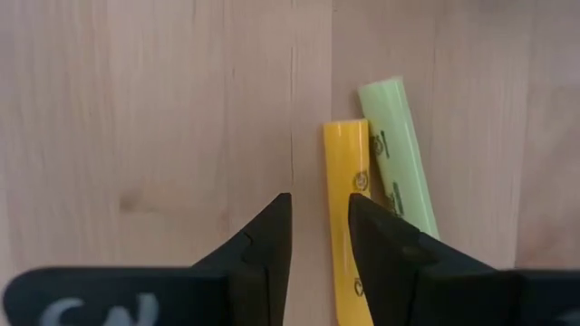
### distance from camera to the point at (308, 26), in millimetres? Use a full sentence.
The z-distance from the camera to the point at (308, 26) is 128mm.

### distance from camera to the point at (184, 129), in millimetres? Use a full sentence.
The z-distance from the camera to the point at (184, 129) is 126mm.

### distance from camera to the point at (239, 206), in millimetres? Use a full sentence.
The z-distance from the camera to the point at (239, 206) is 130mm.

